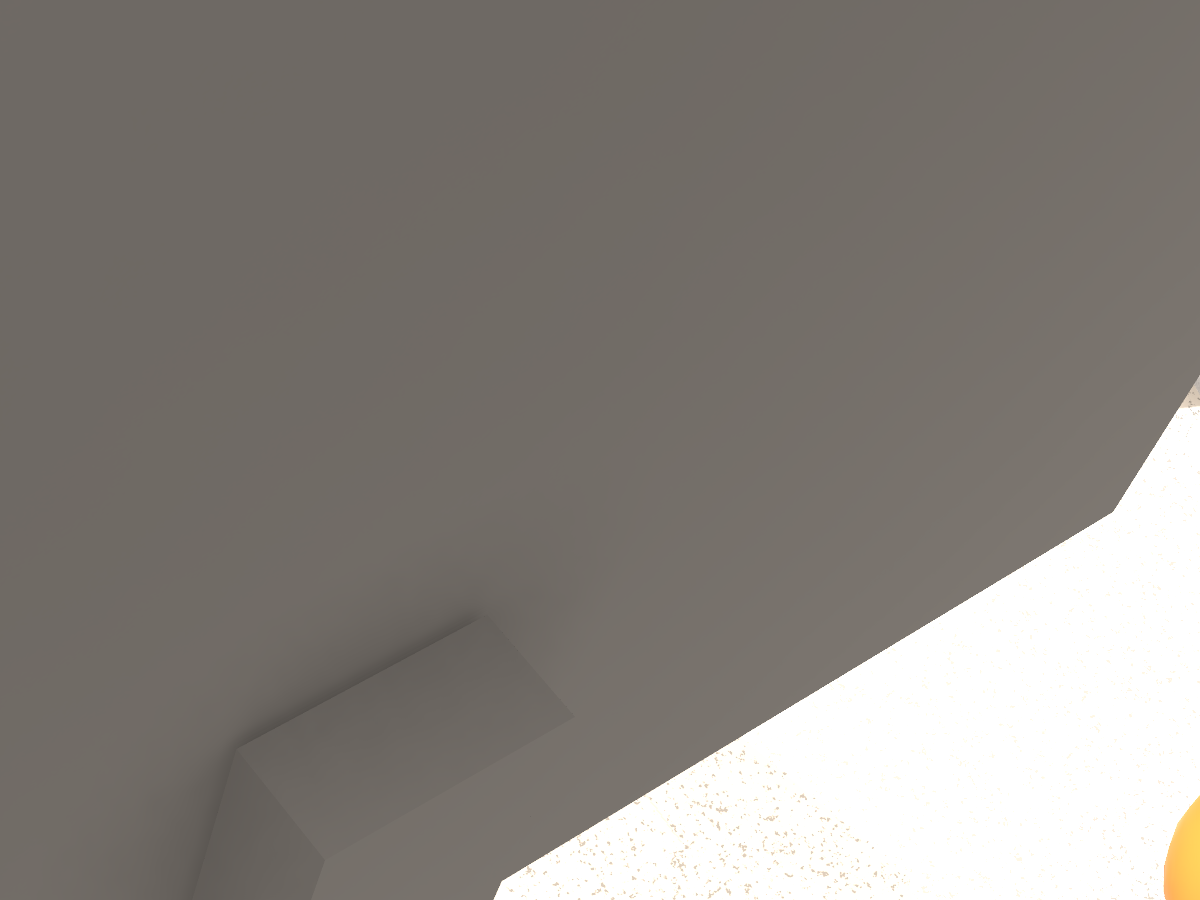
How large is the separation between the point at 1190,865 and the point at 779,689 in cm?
20.3

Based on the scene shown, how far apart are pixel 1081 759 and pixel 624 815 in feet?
0.49

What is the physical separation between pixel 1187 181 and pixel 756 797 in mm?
305

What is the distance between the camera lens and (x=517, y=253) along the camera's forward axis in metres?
0.43

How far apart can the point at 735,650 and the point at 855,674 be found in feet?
0.87

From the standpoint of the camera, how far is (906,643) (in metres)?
0.91

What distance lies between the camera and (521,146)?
409 millimetres

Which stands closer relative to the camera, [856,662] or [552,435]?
[552,435]

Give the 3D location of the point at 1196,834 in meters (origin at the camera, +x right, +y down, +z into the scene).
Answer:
(0.169, 0.109, 0.837)

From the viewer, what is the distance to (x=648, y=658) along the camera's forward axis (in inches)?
23.89

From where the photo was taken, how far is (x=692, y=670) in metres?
0.63

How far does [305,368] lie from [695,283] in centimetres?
9.0

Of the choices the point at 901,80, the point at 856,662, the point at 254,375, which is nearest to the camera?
the point at 254,375

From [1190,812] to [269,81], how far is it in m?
0.56

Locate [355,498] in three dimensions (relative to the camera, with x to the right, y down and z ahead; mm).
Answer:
(-38, 7, 457)

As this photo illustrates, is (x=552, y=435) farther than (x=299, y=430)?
Yes

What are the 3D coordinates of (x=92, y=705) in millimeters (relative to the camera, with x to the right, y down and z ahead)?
(-77, 39, 449)

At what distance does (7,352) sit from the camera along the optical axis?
360 mm

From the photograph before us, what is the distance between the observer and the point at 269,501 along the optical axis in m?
0.44

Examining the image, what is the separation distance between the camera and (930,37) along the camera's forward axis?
473 mm

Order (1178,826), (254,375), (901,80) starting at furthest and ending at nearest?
(1178,826) > (901,80) > (254,375)

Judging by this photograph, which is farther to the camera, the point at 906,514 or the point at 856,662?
the point at 856,662

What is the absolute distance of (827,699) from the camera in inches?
35.10
